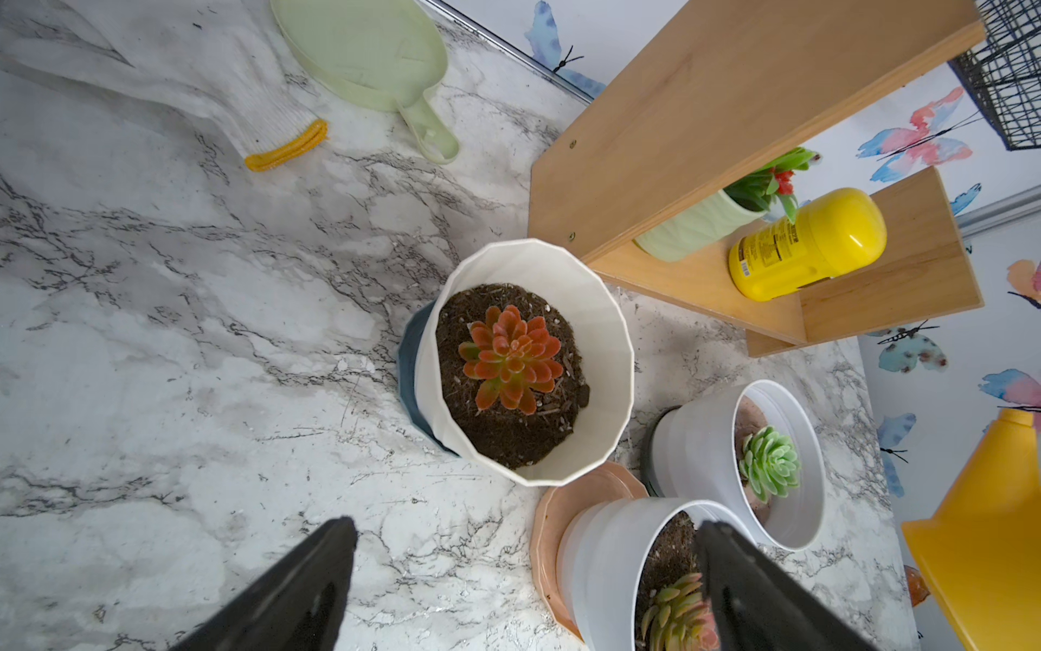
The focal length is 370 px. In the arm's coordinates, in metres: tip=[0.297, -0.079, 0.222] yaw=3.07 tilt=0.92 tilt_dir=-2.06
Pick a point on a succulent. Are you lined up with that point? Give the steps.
Succulent: pixel (511, 351)
Spot straight below the gripper: (390, 496)
Error right in the picture ≈ 0.043 m
Error up in the picture ≈ 0.081 m
Picture right, in the arm's axes = (cos(yaw), sin(yaw)) = (cos(3.07), sin(3.07)) = (-0.997, 0.072)
Picture up, in the arm's axes = (-sin(yaw), cos(yaw)) = (-0.072, -0.997)
Move = error right × picture right + error up × picture up = 0.043 × (-0.997, 0.072) + 0.081 × (-0.072, -0.997) = (-0.049, -0.078) m
Goal = tip + move = (0.297, -0.079) + (-0.049, -0.078) = (0.248, -0.157) m
Length of the move = √((-0.049)² + (-0.078)²) = 0.092 m
Lined up (within 0.02 m)? 0.092 ≥ 0.02, so no
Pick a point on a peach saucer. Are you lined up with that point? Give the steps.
Peach saucer: pixel (609, 482)
Spot straight below the gripper: (390, 496)
Error right in the picture ≈ 0.197 m
Error up in the picture ≈ 0.007 m
Picture right, in the arm's axes = (cos(yaw), sin(yaw)) = (cos(3.07), sin(3.07)) = (-0.997, 0.072)
Picture up, in the arm's axes = (-sin(yaw), cos(yaw)) = (-0.072, -0.997)
Move = error right × picture right + error up × picture up = 0.197 × (-0.997, 0.072) + 0.007 × (-0.072, -0.997) = (-0.197, 0.007) m
Goal = tip + move = (0.297, -0.079) + (-0.197, 0.007) = (0.100, -0.072) m
Length of the move = √((-0.197)² + 0.007²) = 0.197 m
Lined up (within 0.02 m)? 0.197 ≥ 0.02, so no
